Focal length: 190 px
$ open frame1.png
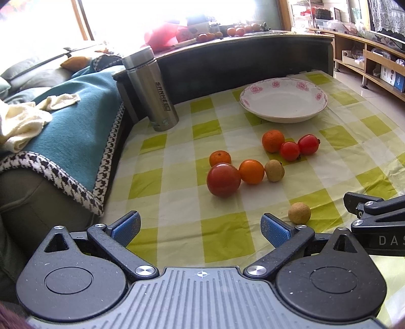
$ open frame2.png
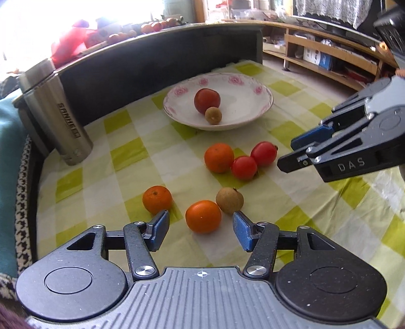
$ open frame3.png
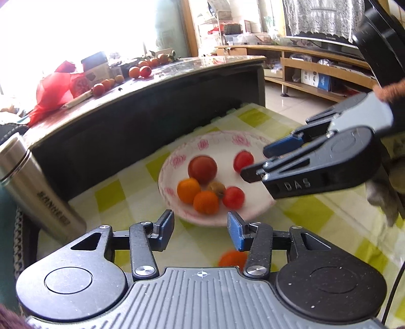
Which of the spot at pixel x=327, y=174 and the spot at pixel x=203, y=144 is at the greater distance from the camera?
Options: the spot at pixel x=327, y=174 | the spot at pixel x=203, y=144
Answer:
the spot at pixel x=203, y=144
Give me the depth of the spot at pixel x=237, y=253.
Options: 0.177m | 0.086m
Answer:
0.177m
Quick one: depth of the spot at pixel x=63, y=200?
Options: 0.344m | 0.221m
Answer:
0.221m
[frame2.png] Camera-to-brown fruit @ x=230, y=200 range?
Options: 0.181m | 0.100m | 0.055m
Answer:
0.181m
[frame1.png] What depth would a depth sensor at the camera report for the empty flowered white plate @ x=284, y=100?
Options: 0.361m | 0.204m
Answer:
0.361m
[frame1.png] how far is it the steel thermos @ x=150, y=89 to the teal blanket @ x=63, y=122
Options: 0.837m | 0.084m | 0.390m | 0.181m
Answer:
0.181m
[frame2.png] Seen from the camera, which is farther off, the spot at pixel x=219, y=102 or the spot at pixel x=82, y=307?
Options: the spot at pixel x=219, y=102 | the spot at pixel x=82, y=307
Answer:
the spot at pixel x=219, y=102
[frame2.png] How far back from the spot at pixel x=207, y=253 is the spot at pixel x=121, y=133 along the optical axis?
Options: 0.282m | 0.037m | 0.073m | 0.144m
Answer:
0.144m
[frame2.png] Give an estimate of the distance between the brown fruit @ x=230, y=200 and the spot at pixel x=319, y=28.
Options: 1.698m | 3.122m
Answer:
1.698m
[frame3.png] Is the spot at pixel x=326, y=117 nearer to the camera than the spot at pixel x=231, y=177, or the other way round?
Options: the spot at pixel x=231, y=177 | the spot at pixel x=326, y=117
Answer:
the spot at pixel x=326, y=117
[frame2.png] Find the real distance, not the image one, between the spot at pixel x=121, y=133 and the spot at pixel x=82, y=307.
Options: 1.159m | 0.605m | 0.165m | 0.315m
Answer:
0.315m
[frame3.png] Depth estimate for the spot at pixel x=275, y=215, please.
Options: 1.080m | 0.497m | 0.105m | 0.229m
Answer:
0.229m
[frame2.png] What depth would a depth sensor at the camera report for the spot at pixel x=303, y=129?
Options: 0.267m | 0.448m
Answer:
0.267m
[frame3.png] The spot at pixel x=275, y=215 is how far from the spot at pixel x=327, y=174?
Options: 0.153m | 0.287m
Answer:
0.153m
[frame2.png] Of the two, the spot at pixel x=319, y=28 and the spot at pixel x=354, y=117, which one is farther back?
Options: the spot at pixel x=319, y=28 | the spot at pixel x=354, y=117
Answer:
the spot at pixel x=319, y=28
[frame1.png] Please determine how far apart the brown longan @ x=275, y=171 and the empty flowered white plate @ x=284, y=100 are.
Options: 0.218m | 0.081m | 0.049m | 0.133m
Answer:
0.218m
